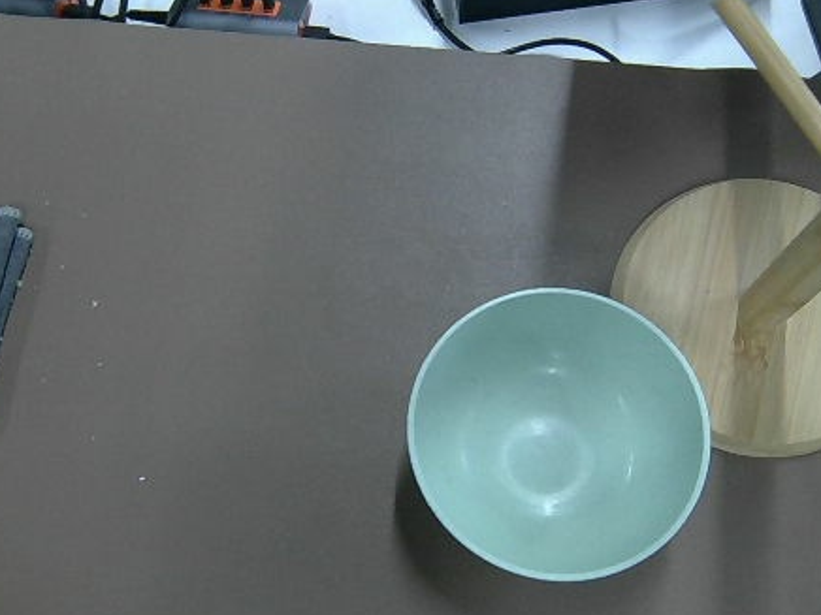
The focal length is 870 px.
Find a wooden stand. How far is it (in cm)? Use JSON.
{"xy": [769, 281], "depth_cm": 40.4}
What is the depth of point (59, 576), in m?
0.437
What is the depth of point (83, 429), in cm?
45.7
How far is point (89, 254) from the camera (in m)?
0.484
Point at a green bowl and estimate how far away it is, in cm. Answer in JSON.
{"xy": [560, 418], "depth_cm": 43.6}
